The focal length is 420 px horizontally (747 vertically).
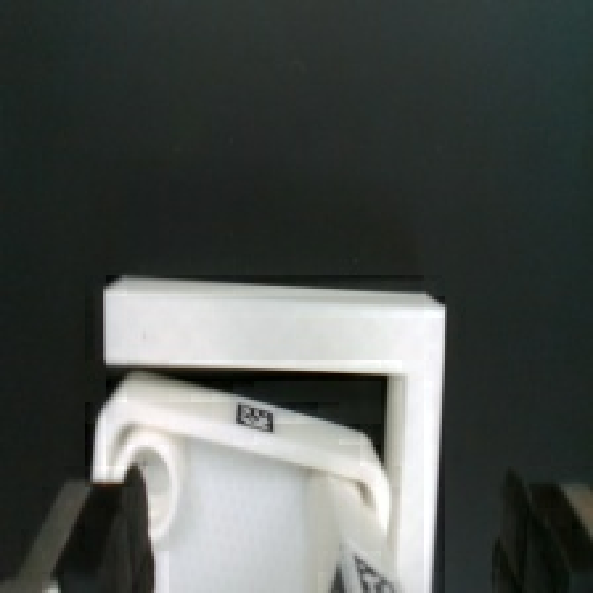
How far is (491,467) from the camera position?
0.257 meters

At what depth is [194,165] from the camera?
22.6 cm

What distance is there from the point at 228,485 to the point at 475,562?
6.07 inches

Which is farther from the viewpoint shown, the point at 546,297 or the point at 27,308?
the point at 546,297

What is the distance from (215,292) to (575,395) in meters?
0.221

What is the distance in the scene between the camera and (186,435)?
0.212 m

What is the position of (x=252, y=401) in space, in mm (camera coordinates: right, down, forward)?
(-27, 35, 239)

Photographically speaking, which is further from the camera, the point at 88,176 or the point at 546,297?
the point at 546,297

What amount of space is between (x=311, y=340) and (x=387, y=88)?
0.300 feet

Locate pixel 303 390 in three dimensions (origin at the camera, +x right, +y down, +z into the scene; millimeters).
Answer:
(1, 32, 241)

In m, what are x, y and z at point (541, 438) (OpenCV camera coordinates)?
(0.148, 0.051, 0.259)

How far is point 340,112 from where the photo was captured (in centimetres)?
23.1

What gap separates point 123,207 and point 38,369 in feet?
0.220

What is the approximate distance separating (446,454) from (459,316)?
0.048 meters

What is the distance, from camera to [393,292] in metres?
0.242

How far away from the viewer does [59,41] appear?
21.4cm

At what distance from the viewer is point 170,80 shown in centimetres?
22.1

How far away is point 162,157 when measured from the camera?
0.734 feet

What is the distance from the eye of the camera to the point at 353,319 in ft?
0.697

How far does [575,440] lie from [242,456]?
206mm
